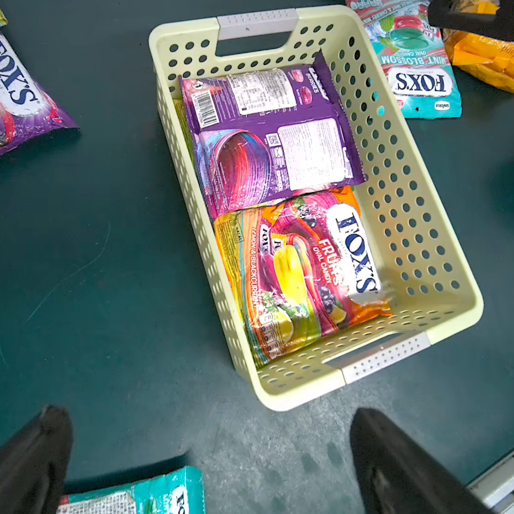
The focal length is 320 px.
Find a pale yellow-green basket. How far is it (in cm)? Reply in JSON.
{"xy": [423, 269], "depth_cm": 30.0}
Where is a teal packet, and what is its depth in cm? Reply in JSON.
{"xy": [408, 43], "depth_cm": 39.6}
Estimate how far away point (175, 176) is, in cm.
32.4
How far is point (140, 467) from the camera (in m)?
0.263
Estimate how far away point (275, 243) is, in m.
0.305
